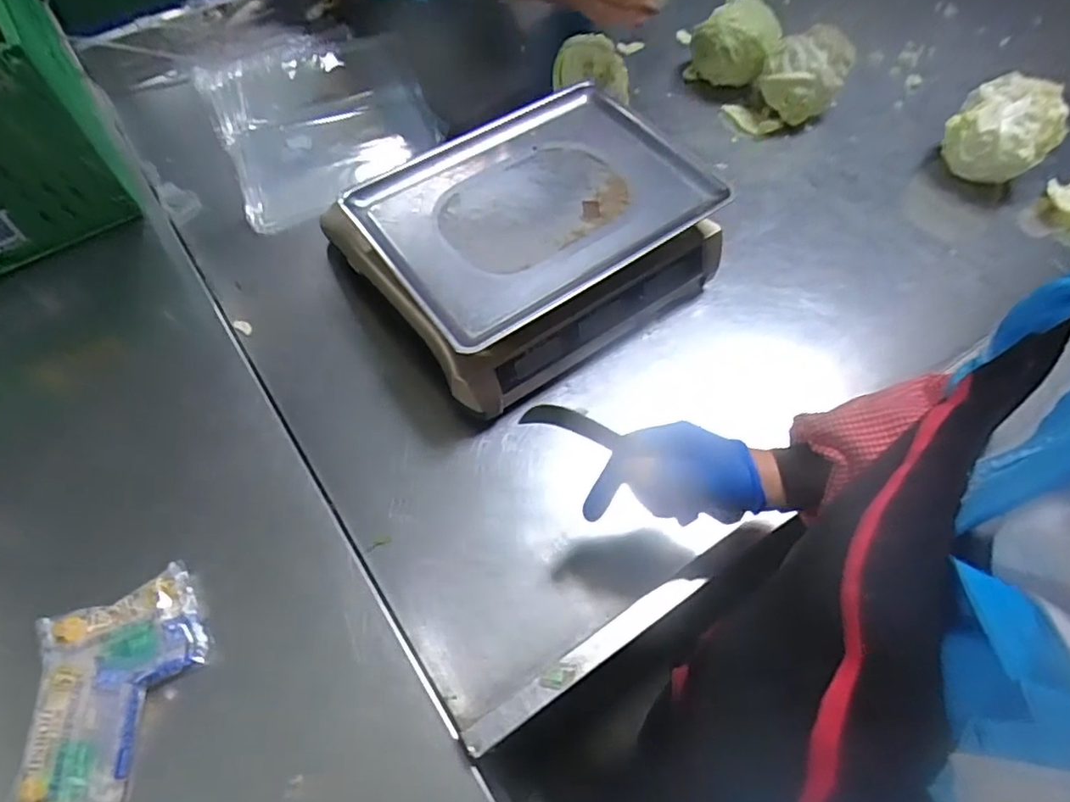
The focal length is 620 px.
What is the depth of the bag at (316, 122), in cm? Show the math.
Edge pixels: (229, 160), (418, 87)
Physical size: about 29.3 cm
Size in pixels = sqrt((418 - 229)^2 + (160 - 87)^2) = 203 px
Depth = focal length * physical size / size in pixels = 620 * 29.3 / 203 = 89.5 cm
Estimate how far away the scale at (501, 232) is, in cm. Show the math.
Edge pixels: (408, 325), (686, 155)
Physical size: about 35.7 cm
Size in pixels = sqrt((686 - 408)^2 + (325 - 155)^2) = 326 px
Depth = focal length * physical size / size in pixels = 620 * 35.7 / 326 = 67.9 cm
